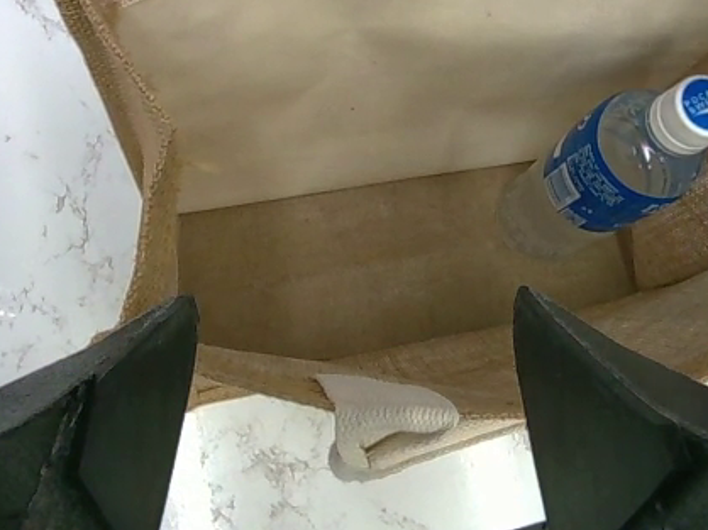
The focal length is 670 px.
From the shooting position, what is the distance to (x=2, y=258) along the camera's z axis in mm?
439

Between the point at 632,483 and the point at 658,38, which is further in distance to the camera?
the point at 658,38

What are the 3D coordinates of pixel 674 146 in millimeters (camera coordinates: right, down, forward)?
(145, -54, 295)

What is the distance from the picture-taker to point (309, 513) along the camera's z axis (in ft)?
1.41

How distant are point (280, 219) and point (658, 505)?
396mm

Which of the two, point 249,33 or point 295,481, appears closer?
point 249,33

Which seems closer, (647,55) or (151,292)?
(151,292)

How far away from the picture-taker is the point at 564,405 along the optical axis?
113 mm

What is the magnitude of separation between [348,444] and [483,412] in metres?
0.04

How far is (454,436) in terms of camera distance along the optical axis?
196mm

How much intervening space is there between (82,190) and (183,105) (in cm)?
16.6

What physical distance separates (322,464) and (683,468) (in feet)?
1.26

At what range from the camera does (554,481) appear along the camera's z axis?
0.12 m

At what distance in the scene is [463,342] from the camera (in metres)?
0.44

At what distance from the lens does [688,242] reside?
393mm

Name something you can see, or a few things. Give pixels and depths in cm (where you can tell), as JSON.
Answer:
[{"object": "blue-capped water bottle", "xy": [619, 163]}, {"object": "white handle", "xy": [385, 424], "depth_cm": 19.0}]

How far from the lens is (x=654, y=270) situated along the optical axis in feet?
1.44

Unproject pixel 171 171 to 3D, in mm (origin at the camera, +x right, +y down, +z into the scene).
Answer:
(-58, -30, 212)
